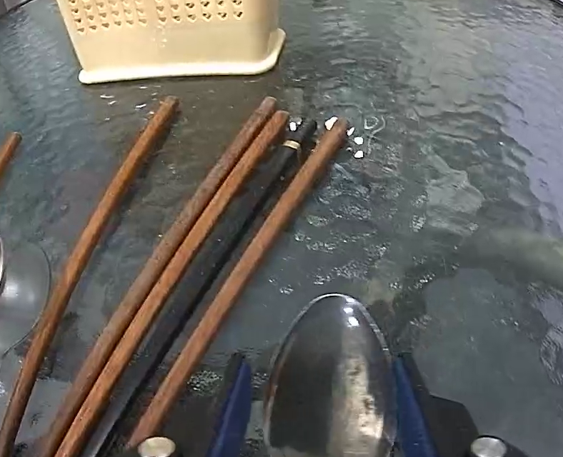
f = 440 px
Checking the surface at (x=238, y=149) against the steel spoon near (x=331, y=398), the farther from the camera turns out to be the surface at (x=238, y=149).
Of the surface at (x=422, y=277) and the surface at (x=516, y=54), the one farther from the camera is the surface at (x=516, y=54).
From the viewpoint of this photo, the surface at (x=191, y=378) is 13.2cm away.
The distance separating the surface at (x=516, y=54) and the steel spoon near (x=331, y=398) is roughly 27.7cm.
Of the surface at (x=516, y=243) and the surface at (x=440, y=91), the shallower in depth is the surface at (x=516, y=243).
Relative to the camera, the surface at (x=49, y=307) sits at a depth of 14.5cm.
